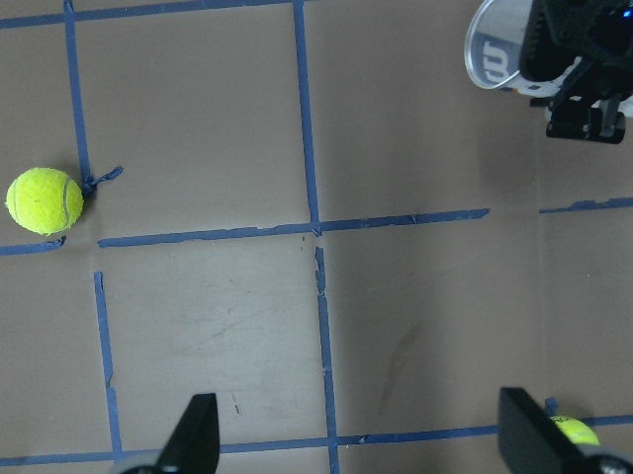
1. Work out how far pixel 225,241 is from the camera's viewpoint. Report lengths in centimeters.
Close to 49.2 cm.
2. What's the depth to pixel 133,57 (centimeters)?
It's roughly 47.8 cm from the lens.
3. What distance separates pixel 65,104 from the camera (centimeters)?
It's 48.2 cm away.
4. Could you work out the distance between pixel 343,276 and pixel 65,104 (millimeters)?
Around 347 mm.
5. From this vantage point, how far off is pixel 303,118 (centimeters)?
Estimated at 48.1 cm.
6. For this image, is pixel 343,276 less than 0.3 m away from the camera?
no
